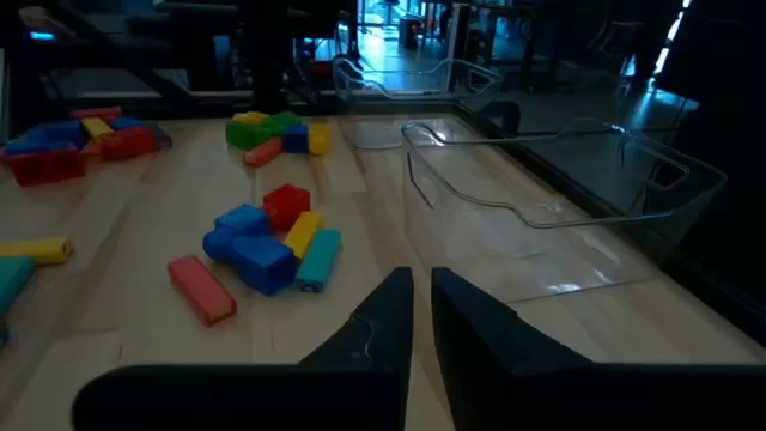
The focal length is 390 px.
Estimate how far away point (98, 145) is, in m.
0.52
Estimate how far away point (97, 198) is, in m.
0.43
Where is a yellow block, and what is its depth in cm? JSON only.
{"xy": [299, 238], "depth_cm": 36.5}
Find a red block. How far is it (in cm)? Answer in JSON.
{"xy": [211, 301], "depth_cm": 29.2}
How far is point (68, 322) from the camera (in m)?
0.28
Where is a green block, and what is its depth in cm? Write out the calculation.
Location: (315, 269)
Opposite edges: (305, 255), (332, 265)
Apparent span = √((332 − 305)² + (265 − 255)²) = 29 px
Actual span ≈ 2.6 cm
Distance from the camera = focal length × actual span / apparent span = 390 × 2.6 / 29 = 35.0 cm
